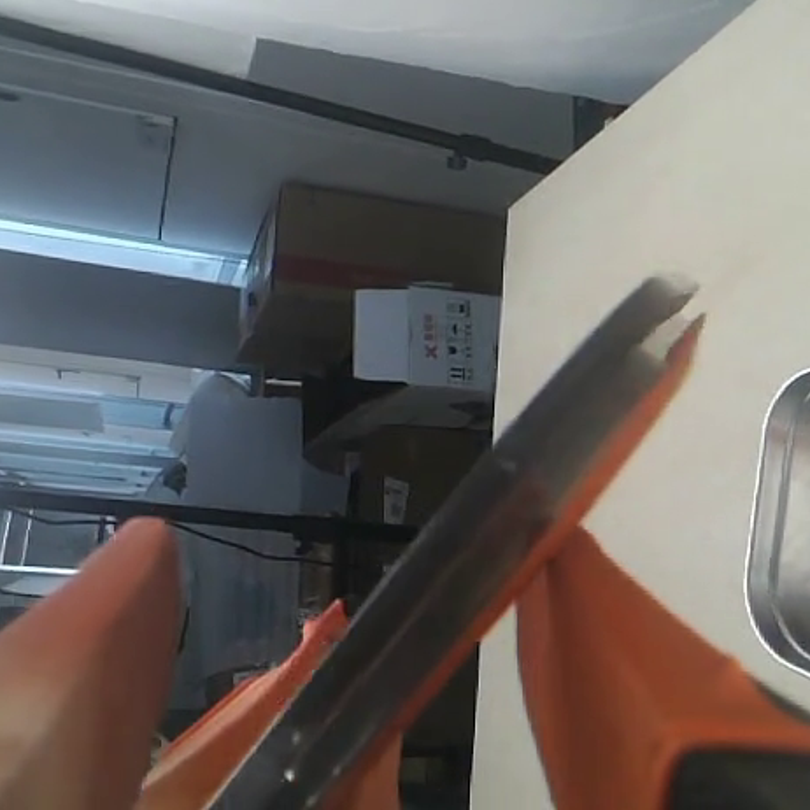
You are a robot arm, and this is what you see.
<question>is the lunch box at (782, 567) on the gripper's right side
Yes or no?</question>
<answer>Yes.</answer>
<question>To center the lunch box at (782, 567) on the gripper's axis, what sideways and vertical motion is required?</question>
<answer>Right by 226 millimeters and down by 193 millimeters.</answer>
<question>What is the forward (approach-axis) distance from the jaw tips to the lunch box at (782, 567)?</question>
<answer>285 millimeters.</answer>
